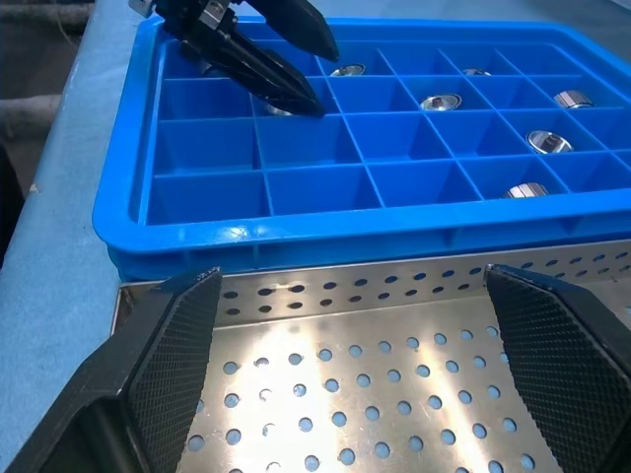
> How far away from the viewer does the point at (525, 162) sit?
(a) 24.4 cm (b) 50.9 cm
a
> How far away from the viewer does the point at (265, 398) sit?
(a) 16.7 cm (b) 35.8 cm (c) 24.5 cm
a
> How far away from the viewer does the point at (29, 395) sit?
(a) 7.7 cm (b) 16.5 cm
b
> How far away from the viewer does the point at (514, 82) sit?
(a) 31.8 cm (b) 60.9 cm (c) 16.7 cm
a
